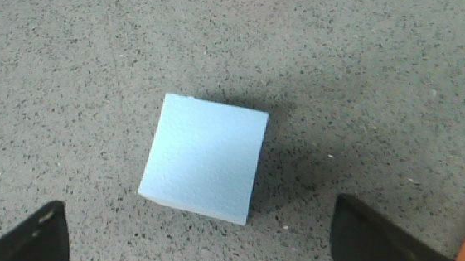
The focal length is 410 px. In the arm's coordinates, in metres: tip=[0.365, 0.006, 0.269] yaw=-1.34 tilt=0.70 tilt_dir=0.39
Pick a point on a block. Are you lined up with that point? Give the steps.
Block: at (200, 170)
Going straight down, the gripper lands at: (241, 244)
Error right in the picture ≈ -0.016 m
Error up in the picture ≈ 0.037 m
Picture right, in the arm's axes = (cos(yaw), sin(yaw)) = (cos(-1.34), sin(-1.34)) = (0.229, -0.973)
Picture up, in the arm's axes = (-sin(yaw), cos(yaw)) = (0.973, 0.229)
Move = error right × picture right + error up × picture up = -0.016 × (0.229, -0.973) + 0.037 × (0.973, 0.229) = (0.032, 0.024) m
New position = tip + move = (0.365, 0.006) + (0.032, 0.024) = (0.397, 0.030) m
Length of the move = √(0.032² + 0.024²) = 0.040 m
Lined up (within 0.02 m)? 0.040 ≥ 0.02, so no
